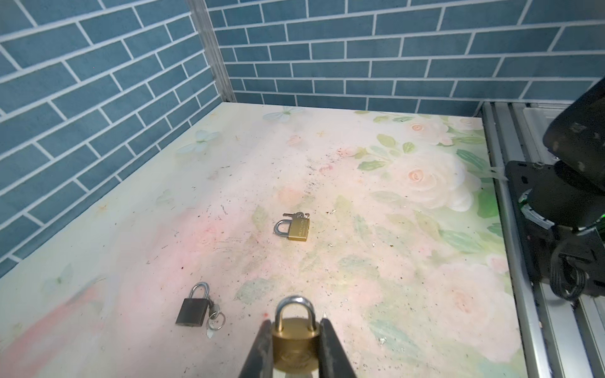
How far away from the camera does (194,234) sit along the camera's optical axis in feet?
1.17

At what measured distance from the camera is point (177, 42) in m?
0.57

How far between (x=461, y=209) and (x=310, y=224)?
0.732 ft

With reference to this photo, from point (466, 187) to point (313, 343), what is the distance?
0.38 m

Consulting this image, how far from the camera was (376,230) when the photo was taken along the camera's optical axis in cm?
30.9

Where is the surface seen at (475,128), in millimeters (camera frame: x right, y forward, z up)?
(367, 427, 148)

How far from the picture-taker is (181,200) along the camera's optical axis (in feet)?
1.37

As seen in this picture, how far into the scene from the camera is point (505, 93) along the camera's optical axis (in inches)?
17.99

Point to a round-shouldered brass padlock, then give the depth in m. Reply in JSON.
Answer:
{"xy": [296, 340], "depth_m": 0.078}

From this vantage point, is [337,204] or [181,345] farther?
[337,204]

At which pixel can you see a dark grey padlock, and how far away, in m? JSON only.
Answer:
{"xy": [192, 311], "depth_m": 0.262}

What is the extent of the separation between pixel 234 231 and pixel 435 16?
54.9cm

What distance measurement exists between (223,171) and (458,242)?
0.42 meters

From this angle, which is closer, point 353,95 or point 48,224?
point 48,224

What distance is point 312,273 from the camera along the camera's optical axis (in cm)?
28.2

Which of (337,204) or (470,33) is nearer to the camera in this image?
(337,204)

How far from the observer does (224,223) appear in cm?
36.2

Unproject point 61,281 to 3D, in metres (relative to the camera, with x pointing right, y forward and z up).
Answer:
(-0.371, 0.337, -0.110)

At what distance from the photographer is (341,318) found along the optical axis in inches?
9.53
